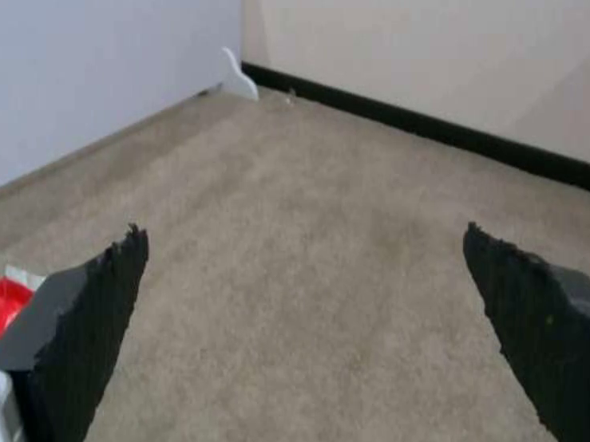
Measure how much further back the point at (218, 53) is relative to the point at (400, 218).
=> Looks like 0.419 m.
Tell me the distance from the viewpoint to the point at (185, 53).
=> 1.140 m from the camera.
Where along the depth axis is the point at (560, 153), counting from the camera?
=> Around 1.041 m.
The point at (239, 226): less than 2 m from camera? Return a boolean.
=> True
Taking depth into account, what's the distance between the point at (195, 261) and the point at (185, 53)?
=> Roughly 0.638 m.
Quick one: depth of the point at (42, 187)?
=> It's roughly 0.805 m from the lens.
